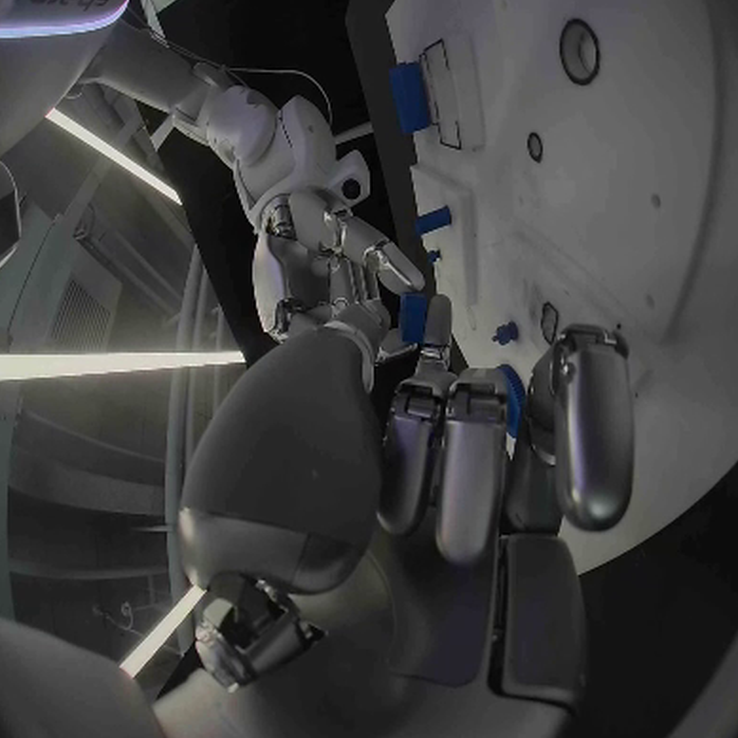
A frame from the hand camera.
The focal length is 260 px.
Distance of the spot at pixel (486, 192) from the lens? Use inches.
Somewhere near 7 inches.
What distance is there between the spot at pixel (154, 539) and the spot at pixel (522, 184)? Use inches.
That's roughly 140 inches.
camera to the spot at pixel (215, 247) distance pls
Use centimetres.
Its depth is about 123 centimetres.
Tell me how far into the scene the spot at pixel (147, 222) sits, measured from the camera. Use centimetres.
Estimated at 195 centimetres.
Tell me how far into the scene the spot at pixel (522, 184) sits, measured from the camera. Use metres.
Its depth is about 0.12 metres.
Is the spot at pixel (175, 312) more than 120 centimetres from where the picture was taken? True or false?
true
